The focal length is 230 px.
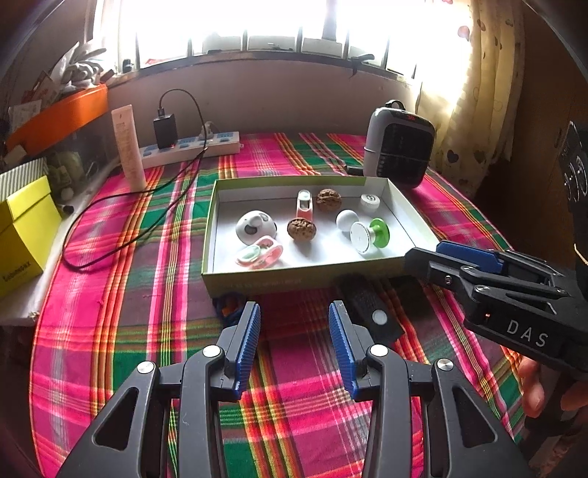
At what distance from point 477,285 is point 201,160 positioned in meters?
0.419

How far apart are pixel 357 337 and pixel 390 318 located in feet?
0.309

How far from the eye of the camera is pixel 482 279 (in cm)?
8.0

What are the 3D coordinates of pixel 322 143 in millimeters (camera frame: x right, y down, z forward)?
(64, -241, 474)

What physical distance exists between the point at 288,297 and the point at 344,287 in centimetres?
4.9

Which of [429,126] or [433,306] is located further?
[429,126]

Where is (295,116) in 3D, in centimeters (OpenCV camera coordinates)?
(0.4, -35.8, 53.3)

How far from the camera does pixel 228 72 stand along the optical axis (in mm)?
409

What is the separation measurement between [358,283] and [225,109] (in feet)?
1.728

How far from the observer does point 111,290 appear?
178 mm

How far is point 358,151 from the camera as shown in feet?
1.530

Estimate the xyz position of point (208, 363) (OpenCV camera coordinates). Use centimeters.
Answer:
(-3.0, 4.0, 6.9)

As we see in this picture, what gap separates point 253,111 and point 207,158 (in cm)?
21.8

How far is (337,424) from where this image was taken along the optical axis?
0.124 meters

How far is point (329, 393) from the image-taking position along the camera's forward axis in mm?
141

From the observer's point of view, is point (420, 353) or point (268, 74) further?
point (268, 74)

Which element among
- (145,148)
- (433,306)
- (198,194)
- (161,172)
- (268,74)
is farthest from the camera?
(268,74)

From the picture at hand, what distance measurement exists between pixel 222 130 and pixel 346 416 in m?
0.612

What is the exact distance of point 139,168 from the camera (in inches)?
11.09

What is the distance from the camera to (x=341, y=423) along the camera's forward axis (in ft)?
0.406

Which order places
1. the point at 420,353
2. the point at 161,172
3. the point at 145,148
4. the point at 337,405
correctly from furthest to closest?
the point at 145,148 → the point at 161,172 → the point at 420,353 → the point at 337,405

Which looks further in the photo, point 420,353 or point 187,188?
point 187,188

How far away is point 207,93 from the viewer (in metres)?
0.427
